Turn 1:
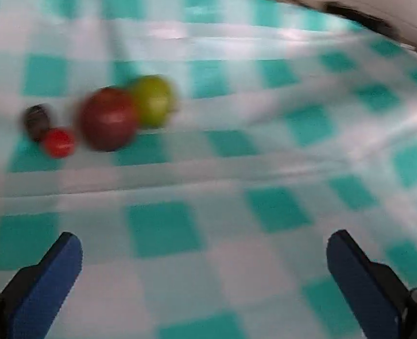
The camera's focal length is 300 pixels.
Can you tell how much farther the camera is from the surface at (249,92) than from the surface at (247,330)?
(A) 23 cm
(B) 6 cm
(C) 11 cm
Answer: (A) 23 cm
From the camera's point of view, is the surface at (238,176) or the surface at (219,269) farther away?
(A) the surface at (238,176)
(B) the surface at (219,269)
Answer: (A) the surface at (238,176)
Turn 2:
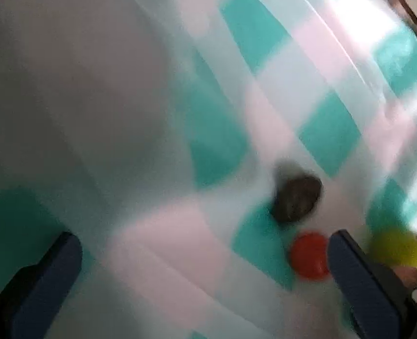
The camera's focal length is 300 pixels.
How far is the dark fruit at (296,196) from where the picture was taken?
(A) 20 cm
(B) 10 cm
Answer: (A) 20 cm
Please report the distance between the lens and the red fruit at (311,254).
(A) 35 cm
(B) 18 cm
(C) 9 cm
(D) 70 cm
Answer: (B) 18 cm
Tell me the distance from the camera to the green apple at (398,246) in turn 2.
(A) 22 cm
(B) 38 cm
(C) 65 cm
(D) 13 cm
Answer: (A) 22 cm
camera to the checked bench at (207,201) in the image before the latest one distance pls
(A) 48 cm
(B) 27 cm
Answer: (B) 27 cm
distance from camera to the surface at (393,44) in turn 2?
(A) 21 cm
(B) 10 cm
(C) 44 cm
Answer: (A) 21 cm
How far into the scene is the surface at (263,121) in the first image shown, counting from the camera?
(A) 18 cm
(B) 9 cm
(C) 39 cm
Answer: (C) 39 cm
